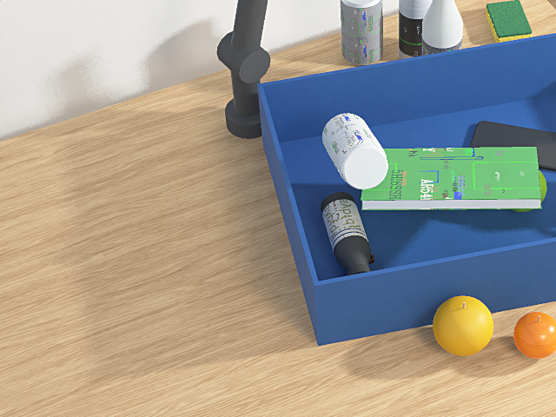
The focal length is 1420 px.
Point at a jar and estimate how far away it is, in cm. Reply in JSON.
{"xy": [354, 151], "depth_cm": 187.1}
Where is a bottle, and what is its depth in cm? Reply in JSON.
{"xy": [346, 233], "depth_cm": 192.9}
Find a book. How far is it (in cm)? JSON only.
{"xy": [458, 180], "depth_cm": 191.1}
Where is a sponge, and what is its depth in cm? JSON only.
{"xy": [507, 21], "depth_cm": 227.3}
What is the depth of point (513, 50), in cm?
209.4
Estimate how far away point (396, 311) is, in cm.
184.3
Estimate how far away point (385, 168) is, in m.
1.886
